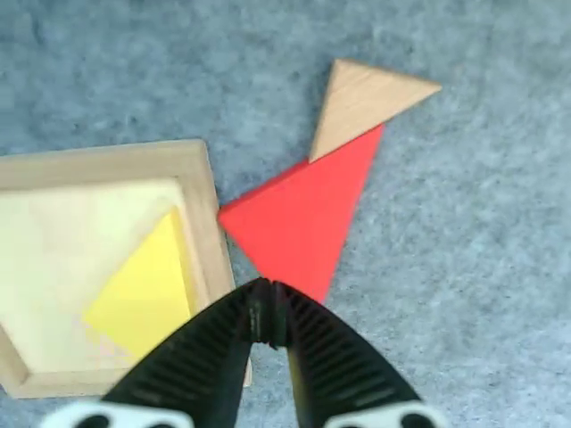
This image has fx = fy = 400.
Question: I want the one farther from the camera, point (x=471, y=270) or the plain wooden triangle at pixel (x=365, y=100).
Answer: point (x=471, y=270)

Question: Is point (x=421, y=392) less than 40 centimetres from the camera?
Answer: yes

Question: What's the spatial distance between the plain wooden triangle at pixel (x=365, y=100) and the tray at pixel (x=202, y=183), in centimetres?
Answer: 6.3

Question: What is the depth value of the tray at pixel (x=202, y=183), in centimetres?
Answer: 14.4

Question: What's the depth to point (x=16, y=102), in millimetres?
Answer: 141

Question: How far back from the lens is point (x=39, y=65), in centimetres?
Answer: 13.5

